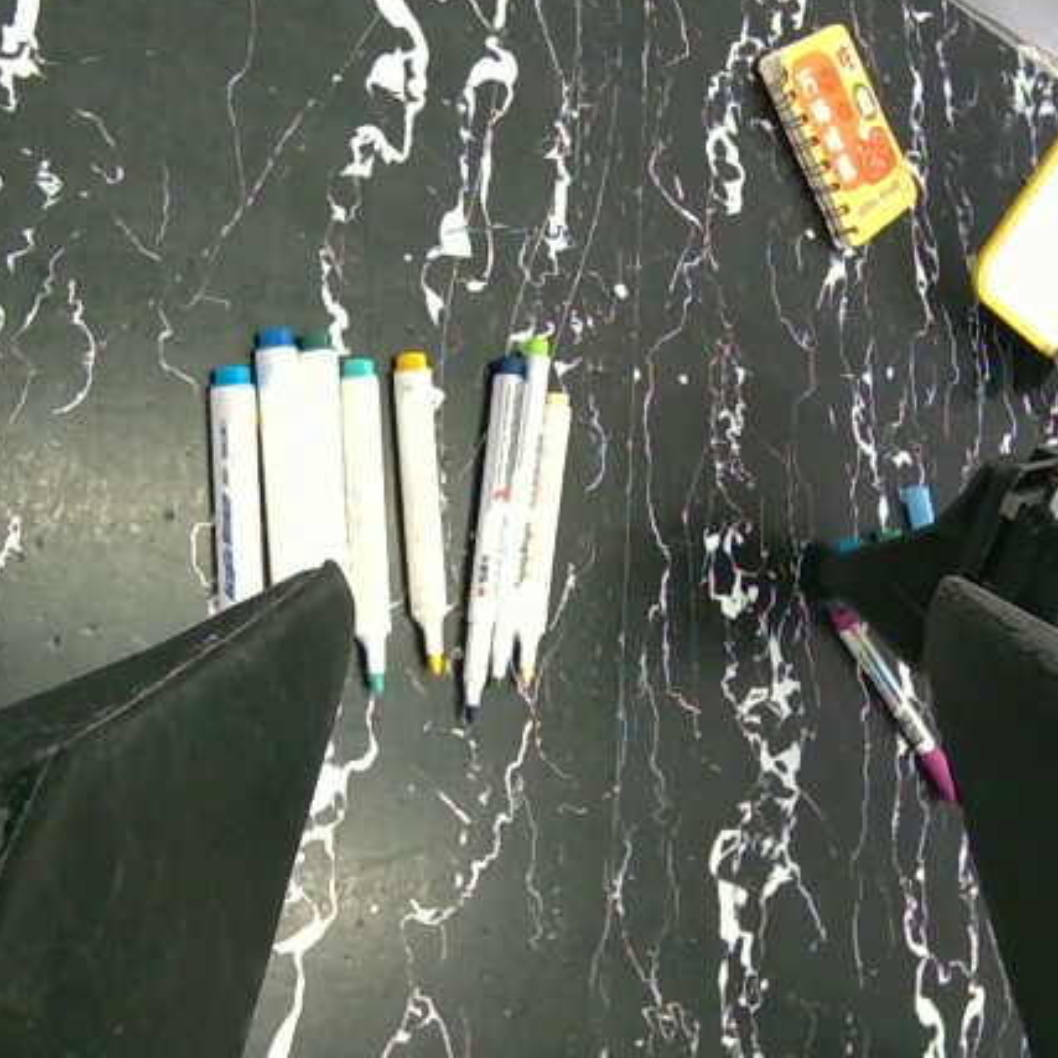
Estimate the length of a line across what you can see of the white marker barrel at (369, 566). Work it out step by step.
Real span ≈ 11.1 cm
Endpoints: (358, 359), (376, 691)
Span in the image = sqrt((376 - 358)^2 + (691 - 359)^2) = 332 px
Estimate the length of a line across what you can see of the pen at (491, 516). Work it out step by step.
Real span ≈ 13.4 cm
Endpoints: (469, 719), (510, 357)
Span in the image = sqrt((510 - 469)^2 + (719 - 357)^2) = 364 px
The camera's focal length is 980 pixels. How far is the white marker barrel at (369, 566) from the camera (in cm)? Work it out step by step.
Depth = focal length * real span / span in the image = 980 * 11.1 / 332 = 32.8 cm
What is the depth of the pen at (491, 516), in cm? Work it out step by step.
Depth = focal length * real span / span in the image = 980 * 13.4 / 364 = 36.1 cm
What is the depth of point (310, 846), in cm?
31.0
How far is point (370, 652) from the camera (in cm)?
32.2
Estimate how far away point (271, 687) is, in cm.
11.9
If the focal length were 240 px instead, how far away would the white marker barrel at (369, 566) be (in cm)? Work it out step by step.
Depth = focal length * real span / span in the image = 240 * 11.1 / 332 = 8.0 cm
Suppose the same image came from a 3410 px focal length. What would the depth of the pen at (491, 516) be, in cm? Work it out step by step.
Depth = focal length * real span / span in the image = 3410 * 13.4 / 364 = 125.5 cm
